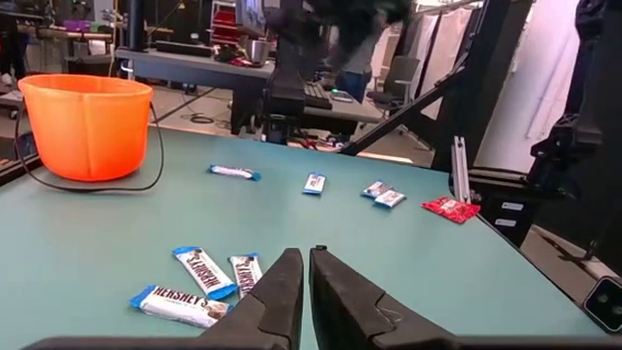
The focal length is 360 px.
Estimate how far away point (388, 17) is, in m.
0.394
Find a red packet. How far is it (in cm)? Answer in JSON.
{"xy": [452, 209], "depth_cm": 61.2}
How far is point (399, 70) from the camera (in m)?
4.869
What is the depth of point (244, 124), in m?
1.045
